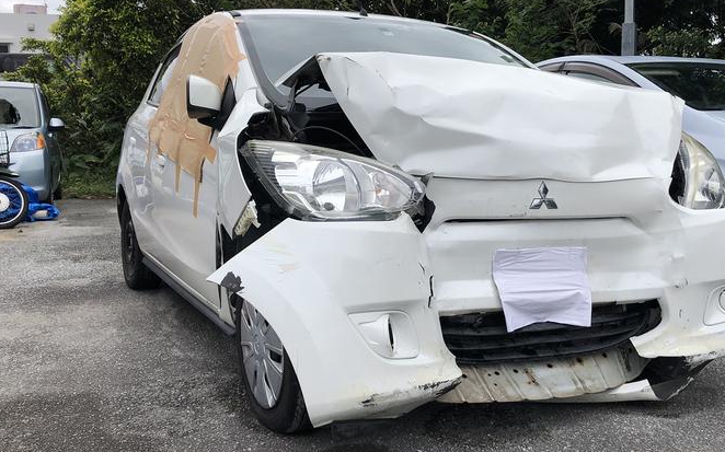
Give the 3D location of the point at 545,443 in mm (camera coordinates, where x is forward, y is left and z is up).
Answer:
(2547, -607, -720)

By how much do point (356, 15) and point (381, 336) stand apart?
220cm

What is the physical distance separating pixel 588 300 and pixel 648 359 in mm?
433

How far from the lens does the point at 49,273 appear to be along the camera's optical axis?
5.67 meters

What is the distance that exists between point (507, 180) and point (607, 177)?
0.34m

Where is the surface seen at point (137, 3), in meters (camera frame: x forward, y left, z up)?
(11.30, 3.22, 3.19)

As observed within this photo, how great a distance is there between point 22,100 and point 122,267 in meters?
4.45

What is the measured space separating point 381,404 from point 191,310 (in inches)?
97.6

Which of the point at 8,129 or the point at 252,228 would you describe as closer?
the point at 252,228

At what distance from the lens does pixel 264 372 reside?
8.61 feet

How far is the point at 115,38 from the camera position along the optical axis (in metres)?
11.3

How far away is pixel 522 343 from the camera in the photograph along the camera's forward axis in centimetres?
246

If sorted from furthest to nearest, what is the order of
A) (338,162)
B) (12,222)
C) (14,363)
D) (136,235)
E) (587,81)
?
1. (12,222)
2. (136,235)
3. (14,363)
4. (587,81)
5. (338,162)

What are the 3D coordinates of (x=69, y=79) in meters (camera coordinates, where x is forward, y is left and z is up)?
(12.23, 4.51, 2.27)

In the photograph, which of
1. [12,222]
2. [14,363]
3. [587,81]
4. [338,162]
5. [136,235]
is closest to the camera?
[338,162]

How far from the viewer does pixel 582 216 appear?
7.99 ft

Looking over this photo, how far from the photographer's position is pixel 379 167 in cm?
231

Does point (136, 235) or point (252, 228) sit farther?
point (136, 235)

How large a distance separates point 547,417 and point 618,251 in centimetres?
68

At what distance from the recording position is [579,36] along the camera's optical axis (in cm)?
1340

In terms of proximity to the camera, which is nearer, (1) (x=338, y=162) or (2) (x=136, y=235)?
(1) (x=338, y=162)

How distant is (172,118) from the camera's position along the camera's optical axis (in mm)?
3764

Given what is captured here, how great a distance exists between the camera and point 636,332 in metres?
2.57
